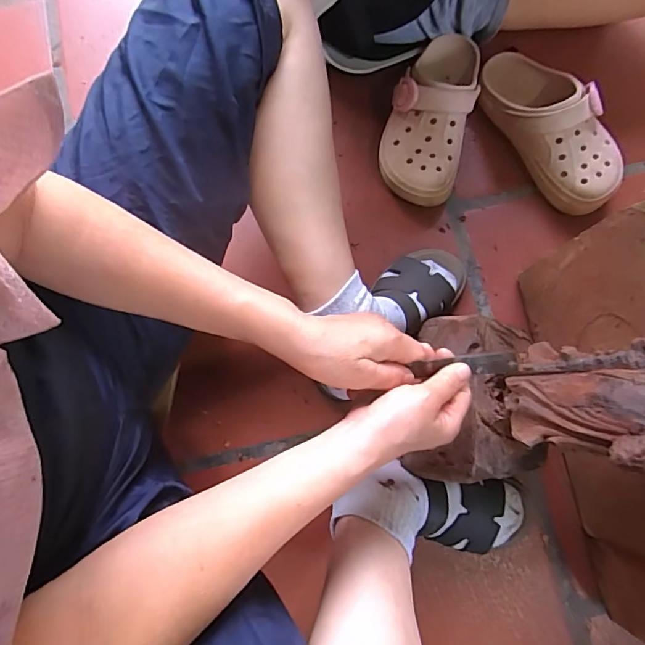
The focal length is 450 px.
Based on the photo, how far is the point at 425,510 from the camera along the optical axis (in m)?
0.458

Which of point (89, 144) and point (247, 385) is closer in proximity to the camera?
point (89, 144)

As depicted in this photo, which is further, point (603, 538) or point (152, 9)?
point (603, 538)

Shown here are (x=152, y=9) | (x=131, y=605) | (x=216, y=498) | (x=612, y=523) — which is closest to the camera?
(x=131, y=605)

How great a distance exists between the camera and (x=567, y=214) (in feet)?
1.963

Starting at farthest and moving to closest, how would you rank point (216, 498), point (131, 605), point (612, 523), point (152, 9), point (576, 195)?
point (576, 195)
point (612, 523)
point (152, 9)
point (216, 498)
point (131, 605)

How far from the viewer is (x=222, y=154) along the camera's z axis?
1.284ft

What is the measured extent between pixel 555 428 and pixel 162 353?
13.46 inches

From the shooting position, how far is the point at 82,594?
0.262 m

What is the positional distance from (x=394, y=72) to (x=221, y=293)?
49.3 cm

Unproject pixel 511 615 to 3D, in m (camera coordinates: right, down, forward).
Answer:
(0.222, 0.344, 0.530)

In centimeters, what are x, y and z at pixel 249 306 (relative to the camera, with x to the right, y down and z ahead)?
(-5.4, -1.2, 33.2)

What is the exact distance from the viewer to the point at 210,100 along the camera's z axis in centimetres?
37.0

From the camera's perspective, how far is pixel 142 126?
0.371 m

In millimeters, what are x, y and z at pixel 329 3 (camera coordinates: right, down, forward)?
(8, -379, 534)

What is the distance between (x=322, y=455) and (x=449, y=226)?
406mm

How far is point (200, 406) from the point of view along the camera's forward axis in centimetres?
58.5

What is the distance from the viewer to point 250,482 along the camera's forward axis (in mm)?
328

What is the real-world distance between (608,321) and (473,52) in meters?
0.421

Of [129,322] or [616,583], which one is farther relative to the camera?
[616,583]

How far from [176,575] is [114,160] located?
0.315 metres

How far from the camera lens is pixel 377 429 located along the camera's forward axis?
13.43 inches

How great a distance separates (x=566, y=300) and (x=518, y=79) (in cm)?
33.5
